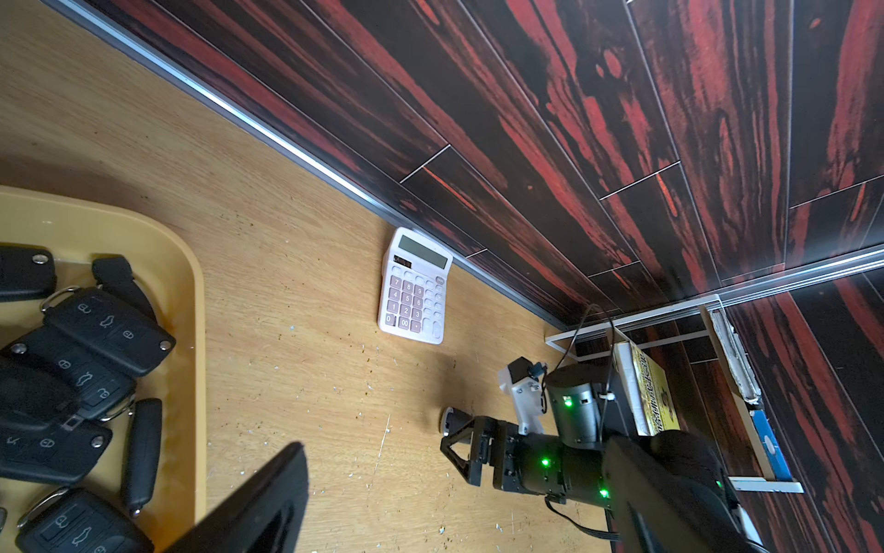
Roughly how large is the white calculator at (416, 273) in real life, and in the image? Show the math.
Real span ≈ 15.1 cm
Endpoints: (408, 337), (421, 235)
Span in pixels = √((421 - 408)² + (337 - 235)²) = 103 px
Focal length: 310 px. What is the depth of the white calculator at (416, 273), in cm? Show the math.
Distance = focal length · real span / span in pixels = 310 · 15.1 / 103 = 45.4 cm
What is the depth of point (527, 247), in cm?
61.9
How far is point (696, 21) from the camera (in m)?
0.297
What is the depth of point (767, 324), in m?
0.717
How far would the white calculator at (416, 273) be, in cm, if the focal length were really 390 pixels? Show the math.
Distance = focal length · real span / span in pixels = 390 · 15.1 / 103 = 57.2 cm
